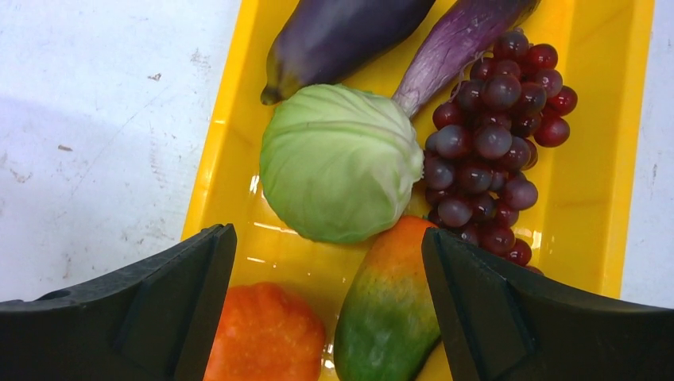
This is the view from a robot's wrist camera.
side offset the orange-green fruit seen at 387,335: right 3.2 centimetres
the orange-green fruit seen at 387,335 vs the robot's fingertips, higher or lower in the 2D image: lower
